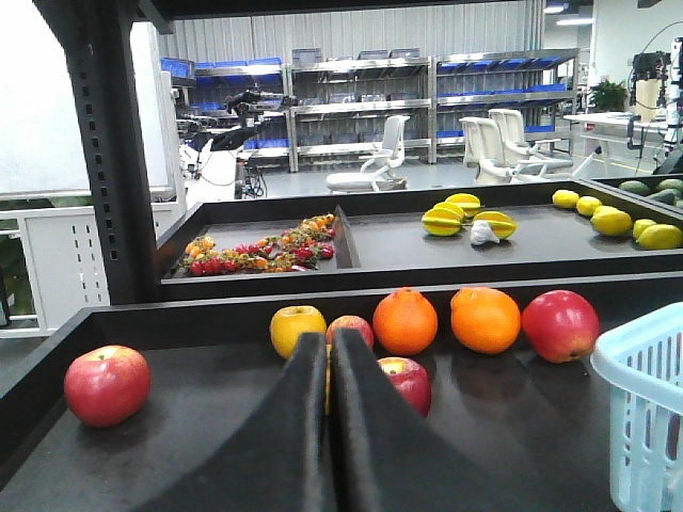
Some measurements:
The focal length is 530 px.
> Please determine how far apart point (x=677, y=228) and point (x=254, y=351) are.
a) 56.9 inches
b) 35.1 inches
b
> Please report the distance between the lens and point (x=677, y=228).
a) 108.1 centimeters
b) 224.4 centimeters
a
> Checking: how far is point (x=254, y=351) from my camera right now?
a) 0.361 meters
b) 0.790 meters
b
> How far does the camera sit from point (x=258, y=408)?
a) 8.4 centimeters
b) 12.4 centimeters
a
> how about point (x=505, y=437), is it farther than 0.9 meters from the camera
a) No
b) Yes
a
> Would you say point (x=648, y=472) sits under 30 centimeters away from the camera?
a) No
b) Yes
a
